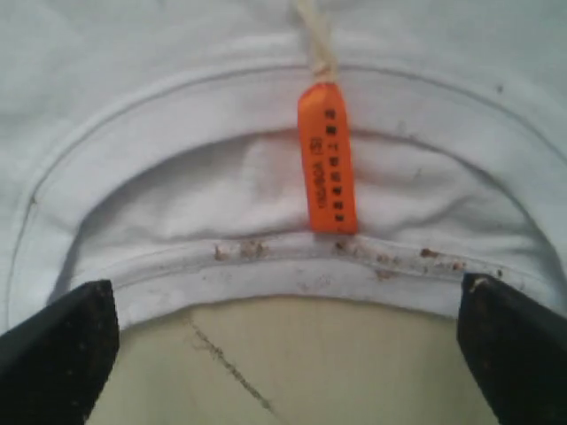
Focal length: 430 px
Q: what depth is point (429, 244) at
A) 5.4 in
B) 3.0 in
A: A
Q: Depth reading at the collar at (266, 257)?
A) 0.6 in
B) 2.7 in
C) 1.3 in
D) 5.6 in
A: D
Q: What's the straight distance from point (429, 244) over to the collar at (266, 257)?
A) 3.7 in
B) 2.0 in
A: B
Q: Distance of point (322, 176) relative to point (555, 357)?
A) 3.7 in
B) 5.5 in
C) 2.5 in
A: C
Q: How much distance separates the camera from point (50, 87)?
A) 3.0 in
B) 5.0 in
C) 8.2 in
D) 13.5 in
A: B
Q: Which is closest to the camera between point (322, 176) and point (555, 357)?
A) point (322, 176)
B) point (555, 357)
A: B
